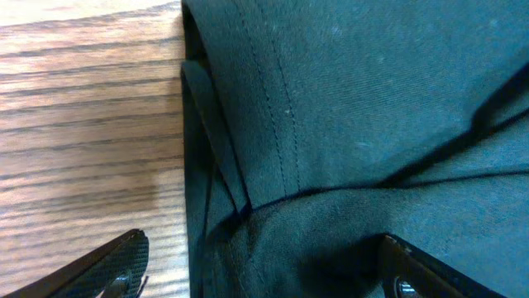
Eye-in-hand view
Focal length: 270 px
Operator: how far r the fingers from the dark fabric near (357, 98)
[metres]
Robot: around 0.066 metres
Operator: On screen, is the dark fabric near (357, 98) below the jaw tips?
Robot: no
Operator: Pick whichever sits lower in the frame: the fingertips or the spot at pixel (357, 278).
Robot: the spot at pixel (357, 278)
